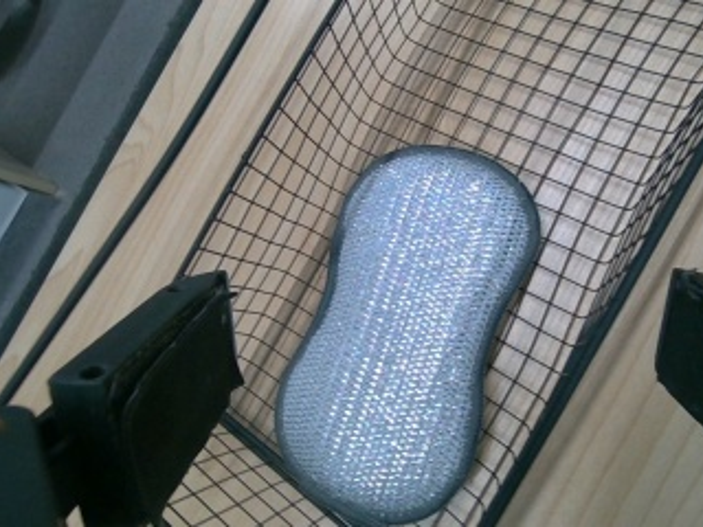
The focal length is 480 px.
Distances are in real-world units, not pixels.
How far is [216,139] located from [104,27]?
1273 millimetres

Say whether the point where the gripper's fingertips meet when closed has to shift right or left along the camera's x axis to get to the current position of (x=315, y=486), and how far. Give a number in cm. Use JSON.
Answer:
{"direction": "left", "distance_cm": 3.6}

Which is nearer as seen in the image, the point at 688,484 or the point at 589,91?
the point at 688,484

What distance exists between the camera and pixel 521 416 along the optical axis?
0.211m

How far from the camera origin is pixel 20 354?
0.359 m

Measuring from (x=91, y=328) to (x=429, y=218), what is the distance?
0.246 metres

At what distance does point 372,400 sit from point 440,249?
0.074 m

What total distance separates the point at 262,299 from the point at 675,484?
217mm

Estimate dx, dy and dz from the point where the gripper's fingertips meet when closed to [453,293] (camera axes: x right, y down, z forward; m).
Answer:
(0.026, 0.006, 0.097)

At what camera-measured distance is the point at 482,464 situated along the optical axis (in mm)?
214

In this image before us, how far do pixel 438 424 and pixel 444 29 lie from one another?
207 millimetres

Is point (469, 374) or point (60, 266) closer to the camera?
point (469, 374)

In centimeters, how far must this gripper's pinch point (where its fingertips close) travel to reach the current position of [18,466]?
8.1

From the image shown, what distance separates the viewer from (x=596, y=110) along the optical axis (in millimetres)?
218

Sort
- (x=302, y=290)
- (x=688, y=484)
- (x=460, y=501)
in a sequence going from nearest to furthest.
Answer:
(x=688, y=484)
(x=460, y=501)
(x=302, y=290)

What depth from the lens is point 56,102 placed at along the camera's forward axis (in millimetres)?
1349

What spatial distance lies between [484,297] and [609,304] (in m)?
0.079

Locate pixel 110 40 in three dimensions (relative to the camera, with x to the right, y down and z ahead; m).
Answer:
(-0.625, -0.583, 1.299)

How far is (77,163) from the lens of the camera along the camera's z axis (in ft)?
4.181

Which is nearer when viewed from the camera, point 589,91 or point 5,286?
point 589,91

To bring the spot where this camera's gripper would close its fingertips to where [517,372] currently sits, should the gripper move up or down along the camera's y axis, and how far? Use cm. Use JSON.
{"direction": "down", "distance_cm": 4.3}

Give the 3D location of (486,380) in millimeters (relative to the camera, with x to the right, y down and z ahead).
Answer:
(64, 55, 219)

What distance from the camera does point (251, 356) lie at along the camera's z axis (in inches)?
10.80

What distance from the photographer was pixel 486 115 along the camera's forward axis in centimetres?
24.1

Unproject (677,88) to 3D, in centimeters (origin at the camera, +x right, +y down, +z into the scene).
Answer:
(15.0, -8.1, 20.6)

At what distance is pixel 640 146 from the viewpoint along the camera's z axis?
0.208 meters

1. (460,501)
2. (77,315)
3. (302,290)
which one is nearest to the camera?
(460,501)
